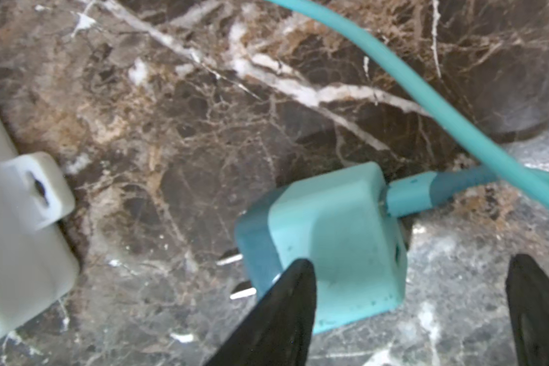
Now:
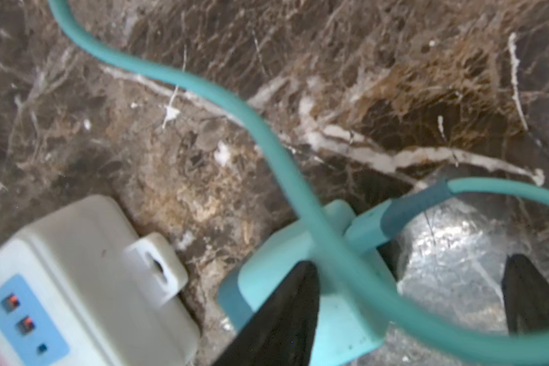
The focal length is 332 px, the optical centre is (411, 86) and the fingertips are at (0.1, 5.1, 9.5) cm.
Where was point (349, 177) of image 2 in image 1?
[272, 108]
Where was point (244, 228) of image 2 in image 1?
[151, 153]
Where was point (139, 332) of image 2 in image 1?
[4, 257]
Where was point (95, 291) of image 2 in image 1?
out of view
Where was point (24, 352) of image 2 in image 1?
out of view
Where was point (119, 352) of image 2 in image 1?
out of view
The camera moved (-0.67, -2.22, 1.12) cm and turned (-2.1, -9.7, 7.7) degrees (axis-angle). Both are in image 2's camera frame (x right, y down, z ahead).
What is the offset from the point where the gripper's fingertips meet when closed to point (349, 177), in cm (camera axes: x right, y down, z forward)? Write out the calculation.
Same point in image 1: (272, 108)
Lens distortion: small
Corrected for the turn = (272, 108) rotated by (2.1, 9.7, -7.7) degrees = (337, 109)
Shift in y = 109 - 177 = -68 px
Pixels from centre = 109 - 86 = 23 px
Depth = (focal length * move down - pixels from centre * move ahead) / shift = (332 * (-2.22) - 23 * 1.12) / (-68) = (-737.04 - 25.76) / (-68) = -762.8 / (-68) = 11.2 cm
Right of the camera ≈ -2.1 cm
Down from the camera ≈ 2.9 cm
From the fingertips = (right, down, depth) - fingertips = (-2.1, 2.9, 11.2) - (0.1, 5.1, 9.5) = (-2.2, -2.2, 1.7) cm
Is that point where the fingertips would close? no
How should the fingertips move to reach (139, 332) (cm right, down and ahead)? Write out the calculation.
Same point in image 1: (4, 257)
Lens distortion: small
Corrected for the turn = (4, 257) rotated by (2.1, 9.7, -7.7) degrees = (146, 257)
Shift in y = 257 - 332 = -75 px
Pixels from centre = 257 - 86 = 171 px
Depth = (focal length * move down - pixels from centre * move ahead) / shift = (332 * (-2.22) - 171 * 1.12) / (-75) = (-737.04 - 191.52) / (-75) = -928.56 / (-75) = 12.4 cm
Right of the camera ≈ -10.2 cm
Down from the camera ≈ 8.6 cm
From the fingertips = (right, down, depth) - fingertips = (-10.2, 8.6, 12.4) - (0.1, 5.1, 9.5) = (-10.3, 3.5, 2.9) cm
Is that point where the fingertips would close? no
